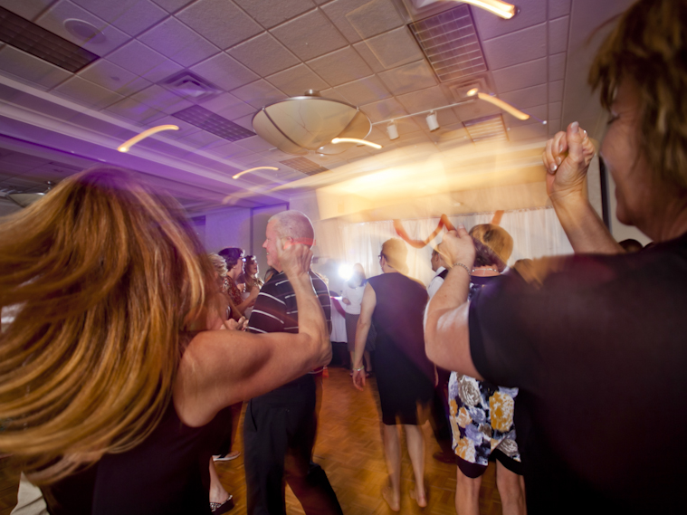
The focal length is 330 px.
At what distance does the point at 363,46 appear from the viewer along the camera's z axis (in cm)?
294

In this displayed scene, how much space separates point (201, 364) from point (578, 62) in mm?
4060

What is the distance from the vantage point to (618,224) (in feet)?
14.8

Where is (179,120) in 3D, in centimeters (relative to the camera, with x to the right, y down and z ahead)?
(-211, -176, 421)

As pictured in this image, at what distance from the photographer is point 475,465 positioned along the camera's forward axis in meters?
1.65

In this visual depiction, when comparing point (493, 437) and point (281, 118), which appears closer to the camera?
point (493, 437)

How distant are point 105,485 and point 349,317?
4.96 meters

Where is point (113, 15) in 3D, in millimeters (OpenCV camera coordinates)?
(-1799, -1886, 2551)

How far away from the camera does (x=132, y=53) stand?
117 inches

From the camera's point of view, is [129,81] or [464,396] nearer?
[464,396]

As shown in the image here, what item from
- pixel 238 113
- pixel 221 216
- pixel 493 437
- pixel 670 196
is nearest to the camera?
pixel 670 196

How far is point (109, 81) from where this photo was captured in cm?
339

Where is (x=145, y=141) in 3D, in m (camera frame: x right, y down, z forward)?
(-2.87, -1.67, 4.72)

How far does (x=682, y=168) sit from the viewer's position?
17.1 inches

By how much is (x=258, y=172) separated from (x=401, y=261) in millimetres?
4535

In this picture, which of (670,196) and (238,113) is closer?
(670,196)

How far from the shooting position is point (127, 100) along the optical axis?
12.2 feet

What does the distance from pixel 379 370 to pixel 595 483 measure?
1.96 m

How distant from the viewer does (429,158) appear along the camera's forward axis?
583 cm

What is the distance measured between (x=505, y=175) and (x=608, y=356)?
6.19 m

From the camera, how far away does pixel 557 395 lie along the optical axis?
486 millimetres

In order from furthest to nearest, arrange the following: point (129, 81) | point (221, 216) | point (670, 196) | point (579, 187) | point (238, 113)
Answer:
1. point (221, 216)
2. point (238, 113)
3. point (129, 81)
4. point (579, 187)
5. point (670, 196)

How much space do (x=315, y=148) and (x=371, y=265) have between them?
4.42 m
